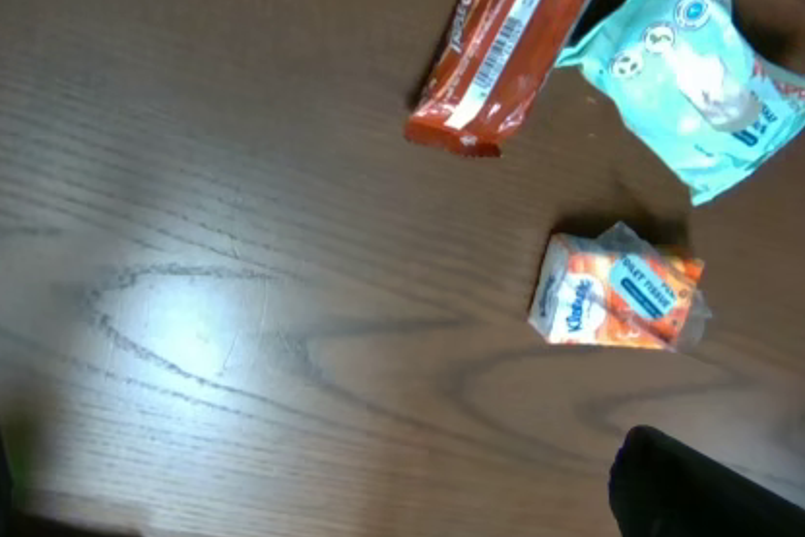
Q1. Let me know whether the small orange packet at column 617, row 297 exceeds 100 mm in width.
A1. no

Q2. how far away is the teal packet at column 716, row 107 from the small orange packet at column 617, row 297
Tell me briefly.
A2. It comes to 99 mm.

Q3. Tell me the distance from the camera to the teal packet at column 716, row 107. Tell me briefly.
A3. It's roughly 269 mm from the lens.

